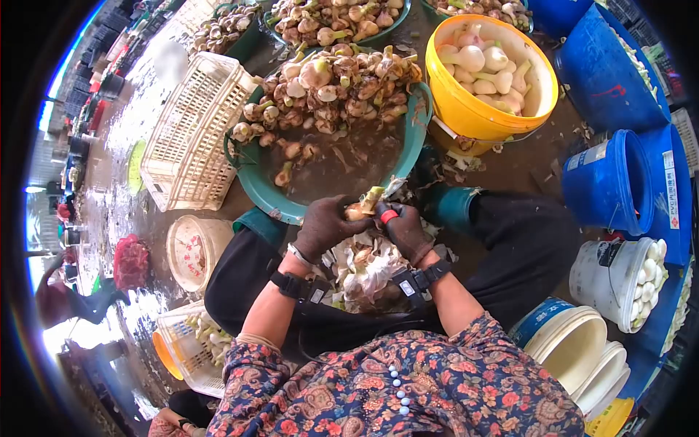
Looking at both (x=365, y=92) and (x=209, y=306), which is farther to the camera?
(x=365, y=92)

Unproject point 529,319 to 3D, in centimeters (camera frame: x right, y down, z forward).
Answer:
(44.0, 26.9, 45.2)

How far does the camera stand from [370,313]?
54.9cm

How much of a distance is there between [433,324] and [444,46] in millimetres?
596

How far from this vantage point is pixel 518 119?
1.063ft

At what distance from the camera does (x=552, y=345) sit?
0.310m

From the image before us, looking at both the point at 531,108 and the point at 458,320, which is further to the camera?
the point at 531,108

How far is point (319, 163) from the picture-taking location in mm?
617

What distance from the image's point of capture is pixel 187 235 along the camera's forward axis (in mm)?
650

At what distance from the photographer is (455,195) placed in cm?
48.3

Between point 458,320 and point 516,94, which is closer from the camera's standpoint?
point 458,320

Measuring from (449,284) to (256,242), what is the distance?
1.379 ft

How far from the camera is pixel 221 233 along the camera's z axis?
638 mm

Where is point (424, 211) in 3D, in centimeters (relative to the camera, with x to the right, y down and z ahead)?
(15.6, -2.6, 61.2)

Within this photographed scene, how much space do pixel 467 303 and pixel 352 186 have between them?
0.420m

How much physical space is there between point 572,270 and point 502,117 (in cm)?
73.3

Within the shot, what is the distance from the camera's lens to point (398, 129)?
0.600m

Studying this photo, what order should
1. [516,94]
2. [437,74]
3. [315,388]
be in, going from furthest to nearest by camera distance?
[516,94]
[437,74]
[315,388]

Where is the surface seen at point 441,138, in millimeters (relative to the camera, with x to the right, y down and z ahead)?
(237, -267, 667)

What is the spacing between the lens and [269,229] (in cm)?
53.1

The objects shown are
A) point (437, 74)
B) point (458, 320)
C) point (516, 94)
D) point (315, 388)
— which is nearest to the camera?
point (315, 388)

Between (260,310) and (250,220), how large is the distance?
279 mm

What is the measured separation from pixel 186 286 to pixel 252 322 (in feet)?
1.835
